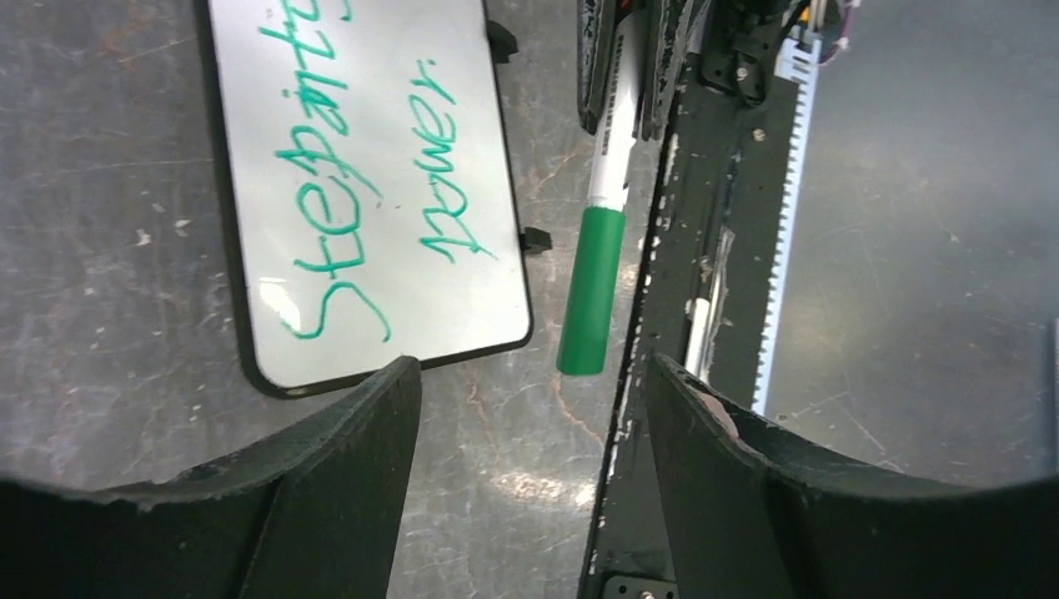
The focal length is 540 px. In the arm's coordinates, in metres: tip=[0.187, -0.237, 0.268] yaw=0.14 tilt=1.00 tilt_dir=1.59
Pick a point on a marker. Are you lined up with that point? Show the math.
Marker: at (590, 305)
Going straight down, the gripper lands at: (474, 363)
Offset right in the image ≈ 0.010 m
Offset up in the image ≈ 0.016 m
Image right, in the arm's axes = (cos(yaw), sin(yaw)) = (cos(0.14), sin(0.14)) = (0.990, 0.140)
Image up, in the arm's axes = (-sin(yaw), cos(yaw)) = (-0.140, 0.990)
Move = offset right · image right + offset up · image up = 0.010 · (0.990, 0.140) + 0.016 · (-0.140, 0.990) = (0.008, 0.017) m
Goal = tip + move = (0.187, -0.237) + (0.008, 0.017) = (0.195, -0.220) m
Length of the move = √(0.008² + 0.017²) = 0.019 m
Lined up (within 0.02 m)? 0.019 < 0.02, so yes
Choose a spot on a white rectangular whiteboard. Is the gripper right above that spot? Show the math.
White rectangular whiteboard: at (380, 252)
Going straight down, the gripper lands at: (474, 363)
Offset right in the image ≈ -0.054 m
Offset up in the image ≈ 0.059 m
Image right, in the arm's axes = (cos(yaw), sin(yaw)) = (cos(0.14), sin(0.14)) = (0.990, 0.140)
Image up, in the arm's axes = (-sin(yaw), cos(yaw)) = (-0.140, 0.990)
Move = offset right · image right + offset up · image up = -0.054 · (0.990, 0.140) + 0.059 · (-0.140, 0.990) = (-0.062, 0.051) m
Goal = tip + move = (0.187, -0.237) + (-0.062, 0.051) = (0.125, -0.186) m
Length of the move = √((-0.062)² + 0.051²) = 0.080 m
Lined up (within 0.02 m)? 0.080 ≥ 0.02, so no
